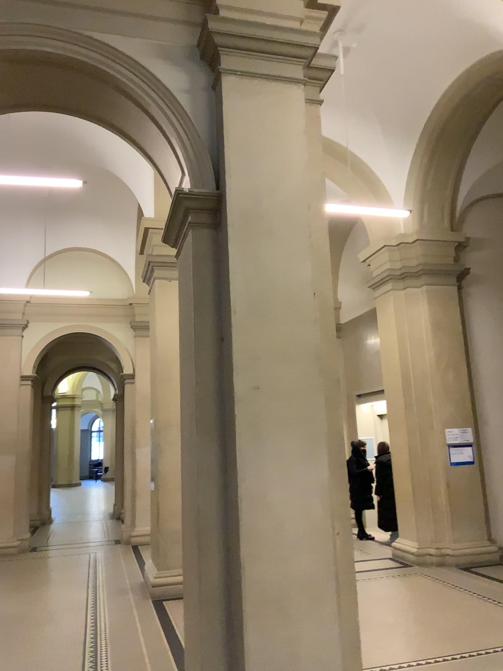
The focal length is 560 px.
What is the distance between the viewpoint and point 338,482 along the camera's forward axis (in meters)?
3.19

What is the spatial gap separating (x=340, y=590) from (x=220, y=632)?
0.69 m

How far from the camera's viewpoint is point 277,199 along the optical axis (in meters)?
3.34

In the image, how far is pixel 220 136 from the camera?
3.37 meters

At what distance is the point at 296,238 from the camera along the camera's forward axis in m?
3.31

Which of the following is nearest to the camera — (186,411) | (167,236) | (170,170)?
(186,411)

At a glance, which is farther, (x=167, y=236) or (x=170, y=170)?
(x=170, y=170)

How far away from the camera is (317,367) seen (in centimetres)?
317

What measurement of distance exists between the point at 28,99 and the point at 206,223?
1566 millimetres

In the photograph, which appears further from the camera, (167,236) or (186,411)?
(167,236)

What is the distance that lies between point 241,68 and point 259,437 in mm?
2228

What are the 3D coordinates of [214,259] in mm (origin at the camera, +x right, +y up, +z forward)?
(-208, 401, 3250)

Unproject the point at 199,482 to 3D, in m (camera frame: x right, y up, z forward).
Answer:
(-0.29, -0.87, 3.15)

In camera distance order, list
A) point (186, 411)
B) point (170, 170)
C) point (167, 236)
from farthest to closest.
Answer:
point (170, 170) → point (167, 236) → point (186, 411)

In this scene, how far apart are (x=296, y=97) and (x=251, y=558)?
2.78 m

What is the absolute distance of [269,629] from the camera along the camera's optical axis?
281 cm

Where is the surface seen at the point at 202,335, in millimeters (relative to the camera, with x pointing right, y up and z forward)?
(-279, -41, 3197)

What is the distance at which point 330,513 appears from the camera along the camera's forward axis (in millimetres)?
3072

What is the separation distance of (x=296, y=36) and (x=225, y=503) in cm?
286

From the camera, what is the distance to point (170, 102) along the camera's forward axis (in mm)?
3467

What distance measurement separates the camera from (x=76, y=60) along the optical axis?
3391 mm

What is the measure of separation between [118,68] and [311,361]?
2144mm
